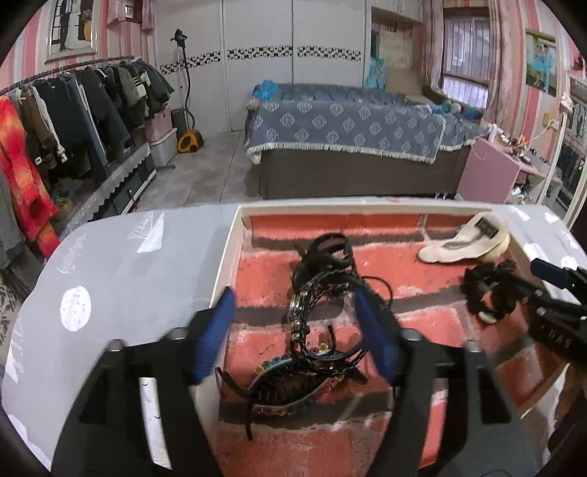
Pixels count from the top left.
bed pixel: column 349, row 128
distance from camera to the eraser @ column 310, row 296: Can't see any eraser.
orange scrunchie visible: N.
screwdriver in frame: N.
